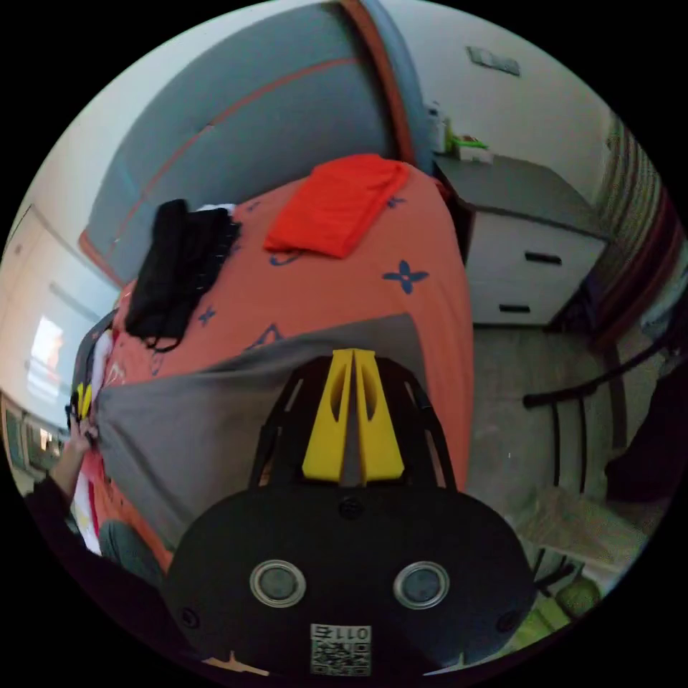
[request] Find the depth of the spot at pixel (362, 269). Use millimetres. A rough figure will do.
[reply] 264
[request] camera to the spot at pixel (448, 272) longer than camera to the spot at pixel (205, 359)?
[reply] nope
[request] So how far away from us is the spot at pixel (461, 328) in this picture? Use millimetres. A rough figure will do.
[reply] 212
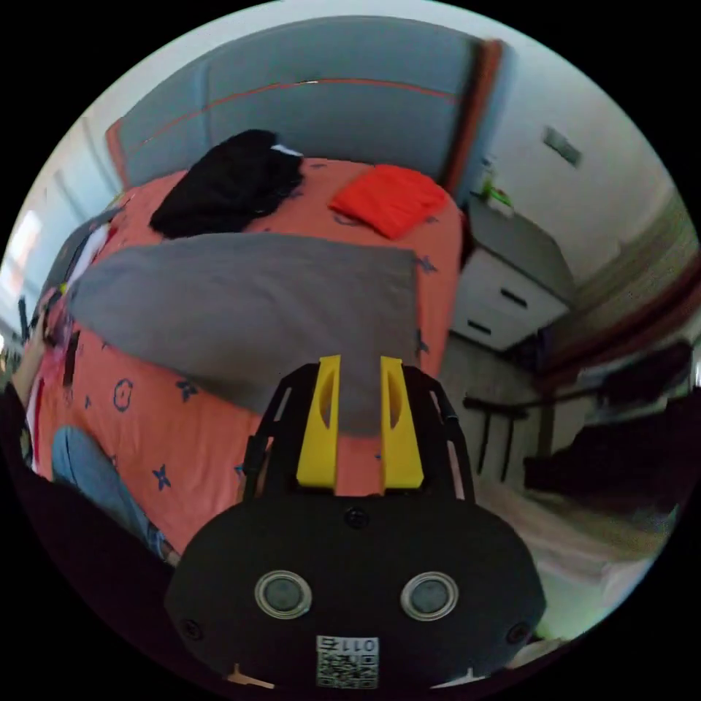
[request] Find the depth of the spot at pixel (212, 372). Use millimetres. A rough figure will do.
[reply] 291
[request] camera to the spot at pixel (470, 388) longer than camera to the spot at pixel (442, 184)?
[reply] yep
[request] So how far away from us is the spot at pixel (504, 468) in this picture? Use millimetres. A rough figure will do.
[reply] 838
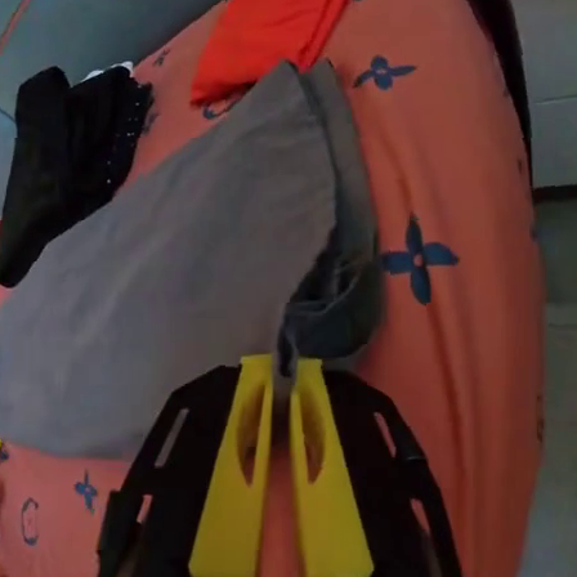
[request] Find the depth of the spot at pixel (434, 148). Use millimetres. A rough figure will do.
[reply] 249
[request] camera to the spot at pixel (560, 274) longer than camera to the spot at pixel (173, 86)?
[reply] yep
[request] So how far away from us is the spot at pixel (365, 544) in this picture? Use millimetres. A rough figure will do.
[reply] 56
